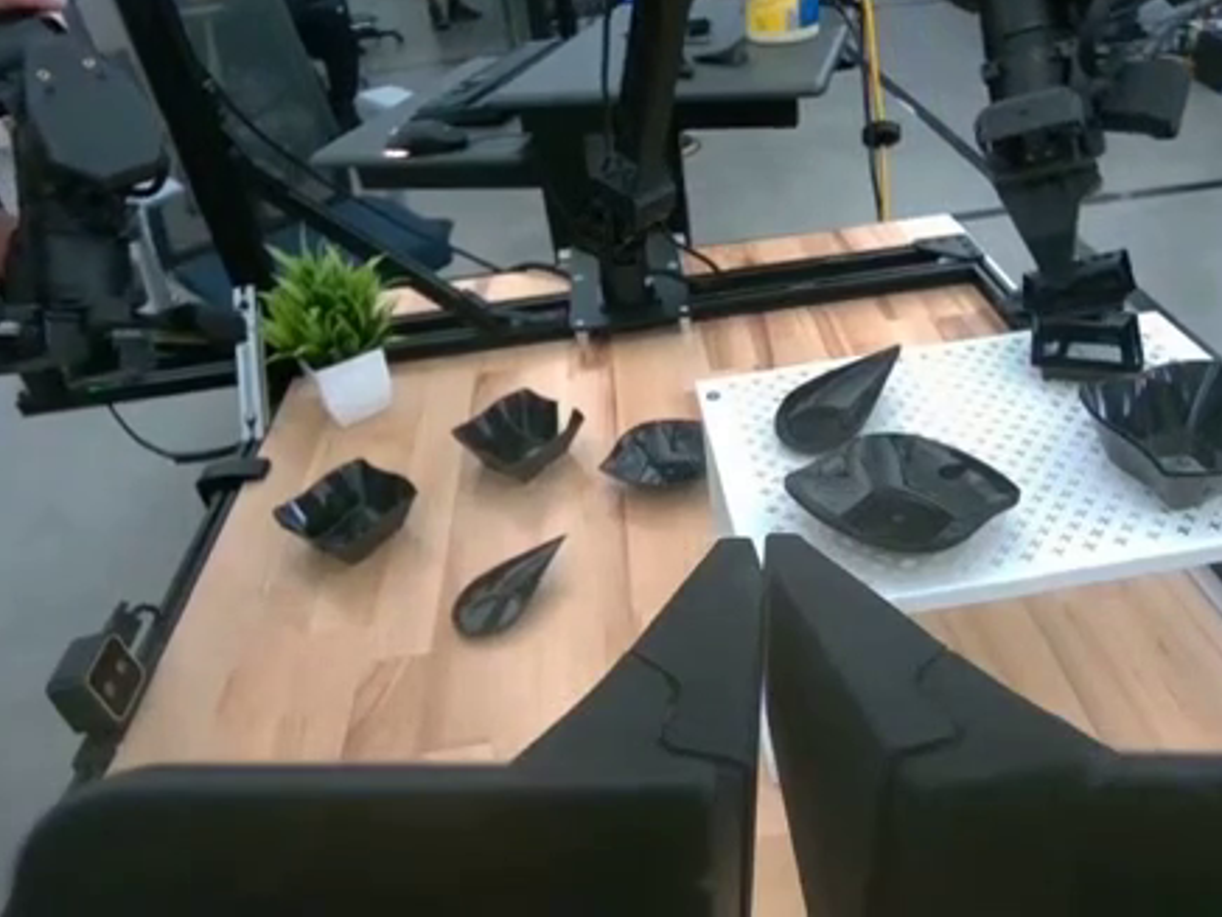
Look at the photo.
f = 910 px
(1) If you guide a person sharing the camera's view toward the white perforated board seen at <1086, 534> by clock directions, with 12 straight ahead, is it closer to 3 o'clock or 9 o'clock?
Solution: 3 o'clock
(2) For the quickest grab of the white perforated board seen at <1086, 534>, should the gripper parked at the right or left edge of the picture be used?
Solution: right
